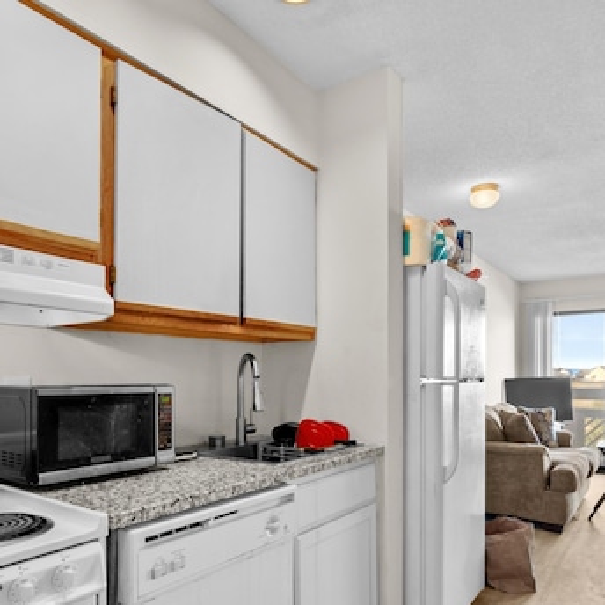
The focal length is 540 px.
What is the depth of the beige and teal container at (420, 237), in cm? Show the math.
Endpoints: (417, 216), (417, 265)
Real size ≈ 22.4 cm
Apparent size = 265 - 216 = 49 px
Distance from the camera = focal length * real size / apparent size = 540 * 22.4 / 49 = 246.9 cm
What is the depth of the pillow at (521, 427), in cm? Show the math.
Endpoints: (499, 412), (539, 443)
Real size ≈ 40.9 cm
Apparent size = sqrt((539 - 499)^2 + (443 - 412)^2) = 51 px
Distance from the camera = focal length * real size / apparent size = 540 * 40.9 / 51 = 433.1 cm
